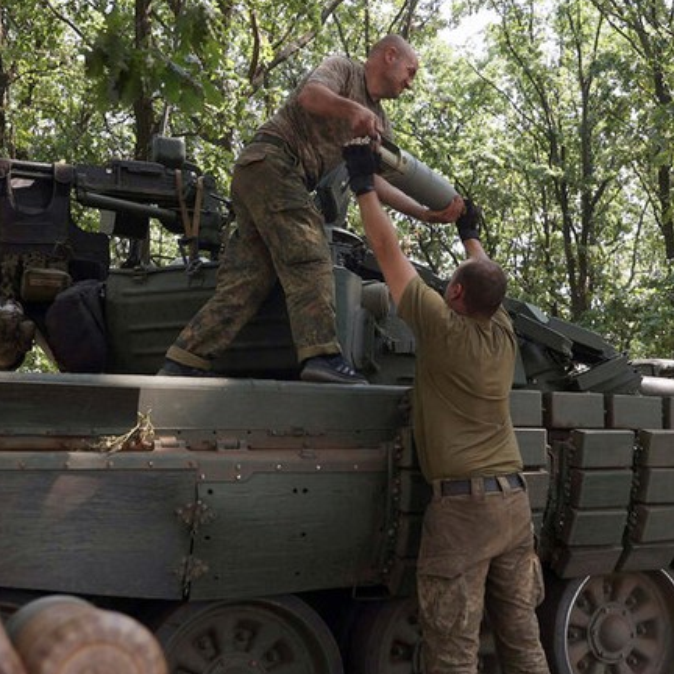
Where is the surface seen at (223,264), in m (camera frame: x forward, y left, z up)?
(6.21, 0.59, 0.38)

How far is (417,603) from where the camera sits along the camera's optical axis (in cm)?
605

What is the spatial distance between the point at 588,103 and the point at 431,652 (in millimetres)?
24362

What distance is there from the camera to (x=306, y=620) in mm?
5662

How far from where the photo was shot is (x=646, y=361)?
30.5ft

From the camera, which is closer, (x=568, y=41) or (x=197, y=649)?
(x=197, y=649)

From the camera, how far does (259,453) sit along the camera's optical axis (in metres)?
5.45

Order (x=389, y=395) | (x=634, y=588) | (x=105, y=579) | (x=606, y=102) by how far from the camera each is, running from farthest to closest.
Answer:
(x=606, y=102) > (x=634, y=588) > (x=389, y=395) > (x=105, y=579)

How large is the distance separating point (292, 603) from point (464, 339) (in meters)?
1.50

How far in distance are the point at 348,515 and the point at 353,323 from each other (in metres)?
1.21

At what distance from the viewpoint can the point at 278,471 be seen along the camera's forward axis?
17.8 feet

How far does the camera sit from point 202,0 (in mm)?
6699

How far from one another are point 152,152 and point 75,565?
3.51 m

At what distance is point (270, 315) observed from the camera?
6.36 m

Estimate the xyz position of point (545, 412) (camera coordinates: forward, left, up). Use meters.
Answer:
(6.50, -1.14, -0.42)

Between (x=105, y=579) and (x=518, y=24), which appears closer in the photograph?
(x=105, y=579)

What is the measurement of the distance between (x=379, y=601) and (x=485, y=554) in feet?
3.00

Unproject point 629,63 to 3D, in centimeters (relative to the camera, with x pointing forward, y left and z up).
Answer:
(2486, -608, 569)

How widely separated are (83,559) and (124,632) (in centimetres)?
198

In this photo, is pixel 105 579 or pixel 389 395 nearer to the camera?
pixel 105 579

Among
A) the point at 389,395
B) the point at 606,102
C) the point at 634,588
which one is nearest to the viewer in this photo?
the point at 389,395

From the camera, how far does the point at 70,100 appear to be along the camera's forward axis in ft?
74.0

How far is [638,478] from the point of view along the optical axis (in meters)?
6.80
